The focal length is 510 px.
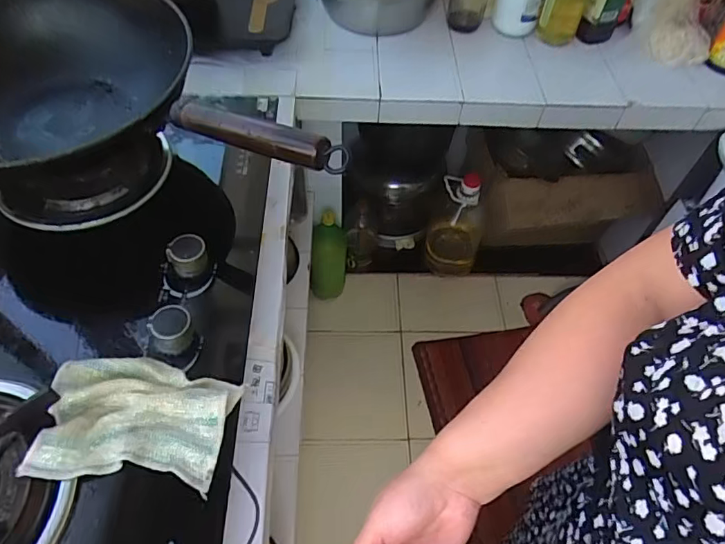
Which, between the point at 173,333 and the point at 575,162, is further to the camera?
the point at 575,162

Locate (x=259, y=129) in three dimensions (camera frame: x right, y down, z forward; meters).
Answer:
(-0.096, -0.133, 0.481)

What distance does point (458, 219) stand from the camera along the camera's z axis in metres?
1.37

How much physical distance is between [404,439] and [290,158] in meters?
0.98

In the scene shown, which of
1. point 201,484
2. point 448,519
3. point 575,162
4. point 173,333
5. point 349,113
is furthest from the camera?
point 575,162

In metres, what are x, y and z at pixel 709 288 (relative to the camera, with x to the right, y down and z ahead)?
(0.204, 0.010, 0.302)

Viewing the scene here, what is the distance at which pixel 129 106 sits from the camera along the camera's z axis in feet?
2.13

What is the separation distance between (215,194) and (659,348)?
68.7 cm

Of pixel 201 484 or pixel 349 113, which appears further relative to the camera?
pixel 349 113

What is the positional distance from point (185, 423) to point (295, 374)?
472 millimetres

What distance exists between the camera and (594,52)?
1.01m

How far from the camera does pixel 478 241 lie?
1.46m

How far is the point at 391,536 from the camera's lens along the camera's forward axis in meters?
0.38

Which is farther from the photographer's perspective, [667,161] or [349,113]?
[667,161]

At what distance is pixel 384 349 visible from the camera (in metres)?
1.44

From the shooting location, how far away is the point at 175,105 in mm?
501

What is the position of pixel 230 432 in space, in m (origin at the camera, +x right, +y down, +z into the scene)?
(-0.122, 0.148, 0.473)

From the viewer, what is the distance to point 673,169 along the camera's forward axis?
4.116 feet

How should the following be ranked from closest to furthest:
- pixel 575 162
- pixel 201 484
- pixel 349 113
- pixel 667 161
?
pixel 201 484 → pixel 349 113 → pixel 667 161 → pixel 575 162

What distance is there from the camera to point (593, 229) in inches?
61.08

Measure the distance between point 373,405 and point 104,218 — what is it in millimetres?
903

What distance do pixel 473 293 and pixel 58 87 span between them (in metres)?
1.18

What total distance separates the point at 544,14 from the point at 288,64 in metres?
0.51
